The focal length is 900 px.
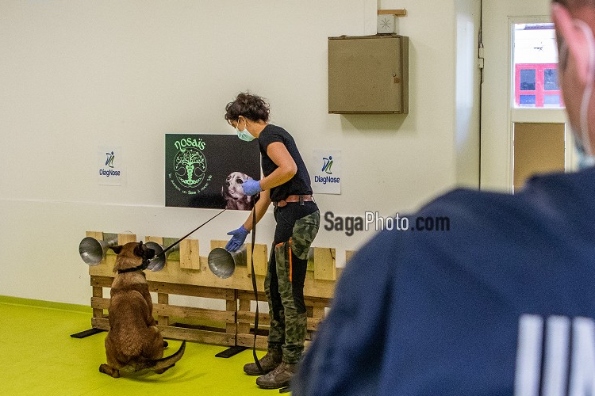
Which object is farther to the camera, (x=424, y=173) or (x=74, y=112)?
(x=74, y=112)

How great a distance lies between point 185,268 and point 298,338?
130 centimetres

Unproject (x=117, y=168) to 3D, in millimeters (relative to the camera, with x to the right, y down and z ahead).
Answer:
(-1441, -237, 7443)

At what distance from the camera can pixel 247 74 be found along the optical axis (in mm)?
6854

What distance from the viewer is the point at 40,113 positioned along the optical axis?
309 inches

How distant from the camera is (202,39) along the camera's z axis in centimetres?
702

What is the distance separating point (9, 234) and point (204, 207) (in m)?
2.09

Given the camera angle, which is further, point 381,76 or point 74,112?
point 74,112

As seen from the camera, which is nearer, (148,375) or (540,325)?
(540,325)

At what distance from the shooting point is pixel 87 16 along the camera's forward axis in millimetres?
7539

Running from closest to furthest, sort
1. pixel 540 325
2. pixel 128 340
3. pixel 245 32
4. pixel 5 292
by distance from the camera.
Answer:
pixel 540 325 < pixel 128 340 < pixel 245 32 < pixel 5 292

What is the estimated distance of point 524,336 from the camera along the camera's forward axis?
2.45 ft

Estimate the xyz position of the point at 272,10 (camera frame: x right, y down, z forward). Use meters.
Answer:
(-0.18, -1.39, 6.73)

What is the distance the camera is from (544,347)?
742 mm

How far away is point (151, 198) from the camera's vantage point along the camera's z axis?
23.9 ft

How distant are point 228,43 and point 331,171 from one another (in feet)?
4.23

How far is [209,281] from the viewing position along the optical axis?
6581 millimetres

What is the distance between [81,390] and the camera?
562cm

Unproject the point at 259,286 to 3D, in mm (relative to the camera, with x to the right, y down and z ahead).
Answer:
(-263, 629, 6409)

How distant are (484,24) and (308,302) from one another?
241 cm

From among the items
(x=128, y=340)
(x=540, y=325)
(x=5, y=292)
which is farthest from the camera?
(x=5, y=292)

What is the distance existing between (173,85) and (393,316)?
21.4ft

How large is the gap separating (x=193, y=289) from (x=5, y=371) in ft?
4.61
